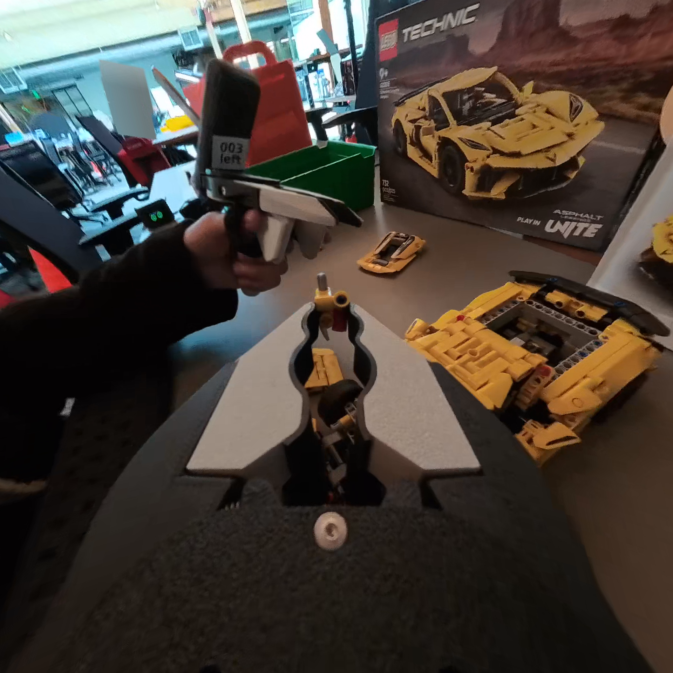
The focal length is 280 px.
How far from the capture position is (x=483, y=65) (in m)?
0.342

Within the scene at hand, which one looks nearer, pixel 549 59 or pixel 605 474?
pixel 605 474

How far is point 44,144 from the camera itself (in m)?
3.864

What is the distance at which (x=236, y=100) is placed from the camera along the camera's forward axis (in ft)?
0.822

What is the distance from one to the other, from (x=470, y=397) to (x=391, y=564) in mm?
51

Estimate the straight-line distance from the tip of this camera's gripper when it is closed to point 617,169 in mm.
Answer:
361

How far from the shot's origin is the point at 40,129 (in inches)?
163.96

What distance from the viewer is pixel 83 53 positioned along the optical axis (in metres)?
4.262

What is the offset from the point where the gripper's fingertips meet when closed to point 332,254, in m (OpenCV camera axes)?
(-0.007, -0.123, 0.326)

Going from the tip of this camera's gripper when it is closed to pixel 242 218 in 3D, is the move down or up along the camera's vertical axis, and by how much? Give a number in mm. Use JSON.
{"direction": "up", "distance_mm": 86}

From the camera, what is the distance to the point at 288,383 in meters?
0.086

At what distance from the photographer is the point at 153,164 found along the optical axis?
8.045 feet

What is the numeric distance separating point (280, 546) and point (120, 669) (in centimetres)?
2.3

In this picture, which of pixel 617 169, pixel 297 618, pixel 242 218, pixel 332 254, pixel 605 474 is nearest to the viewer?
pixel 297 618

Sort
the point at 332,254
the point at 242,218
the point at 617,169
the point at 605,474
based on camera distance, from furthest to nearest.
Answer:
the point at 332,254
the point at 617,169
the point at 242,218
the point at 605,474

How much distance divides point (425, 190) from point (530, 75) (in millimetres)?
193

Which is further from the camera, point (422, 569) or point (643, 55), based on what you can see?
point (643, 55)

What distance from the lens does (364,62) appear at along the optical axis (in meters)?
1.173

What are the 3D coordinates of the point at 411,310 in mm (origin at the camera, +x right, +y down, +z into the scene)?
(89, -31, 337)

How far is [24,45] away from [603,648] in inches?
282.06

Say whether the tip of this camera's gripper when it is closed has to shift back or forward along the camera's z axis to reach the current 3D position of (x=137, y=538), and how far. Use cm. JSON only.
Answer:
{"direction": "back", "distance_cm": 10.0}

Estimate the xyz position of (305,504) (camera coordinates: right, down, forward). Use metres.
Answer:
(-0.021, 0.112, 0.189)

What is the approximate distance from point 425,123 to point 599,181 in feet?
0.823

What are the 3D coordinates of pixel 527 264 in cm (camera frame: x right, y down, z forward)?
(24.1, -9.1, 35.5)

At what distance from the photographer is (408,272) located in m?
0.396

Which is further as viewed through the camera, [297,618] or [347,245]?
[347,245]

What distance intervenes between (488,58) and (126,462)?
57.2 centimetres
